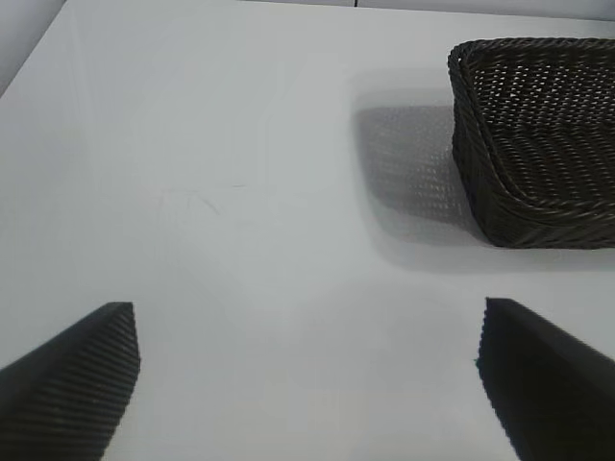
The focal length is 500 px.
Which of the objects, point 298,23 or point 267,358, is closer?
point 267,358

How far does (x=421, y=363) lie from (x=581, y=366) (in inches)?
11.54

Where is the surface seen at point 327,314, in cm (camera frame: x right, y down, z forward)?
(1.1, 7.5, 38.8)

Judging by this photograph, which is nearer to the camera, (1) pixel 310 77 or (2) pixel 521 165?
(2) pixel 521 165

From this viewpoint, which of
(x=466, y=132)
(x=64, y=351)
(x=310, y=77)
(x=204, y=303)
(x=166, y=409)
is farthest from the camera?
(x=310, y=77)

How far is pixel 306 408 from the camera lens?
34.2 cm

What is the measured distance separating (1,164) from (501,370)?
488 mm

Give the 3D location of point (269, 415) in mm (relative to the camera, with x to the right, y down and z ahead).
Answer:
(-30, 134, 338)

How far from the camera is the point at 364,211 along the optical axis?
0.454 metres

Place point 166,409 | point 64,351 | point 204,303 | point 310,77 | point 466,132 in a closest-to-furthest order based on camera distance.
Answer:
point 64,351 < point 166,409 < point 204,303 < point 466,132 < point 310,77

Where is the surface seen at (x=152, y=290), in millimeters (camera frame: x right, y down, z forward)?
(-126, 57, 391)

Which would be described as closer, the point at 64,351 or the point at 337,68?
the point at 64,351

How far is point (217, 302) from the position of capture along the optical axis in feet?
1.275

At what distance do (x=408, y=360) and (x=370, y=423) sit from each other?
0.055m

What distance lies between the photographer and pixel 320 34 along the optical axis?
62.4 centimetres

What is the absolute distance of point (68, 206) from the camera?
1.434 feet

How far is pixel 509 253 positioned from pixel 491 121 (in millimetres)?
155

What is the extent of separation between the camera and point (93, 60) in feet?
1.856

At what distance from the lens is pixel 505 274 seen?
1.382 feet

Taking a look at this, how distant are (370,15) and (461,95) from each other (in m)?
0.288

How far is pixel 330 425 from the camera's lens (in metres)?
0.336

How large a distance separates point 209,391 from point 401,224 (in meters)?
0.216

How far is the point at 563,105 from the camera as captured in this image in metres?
0.510
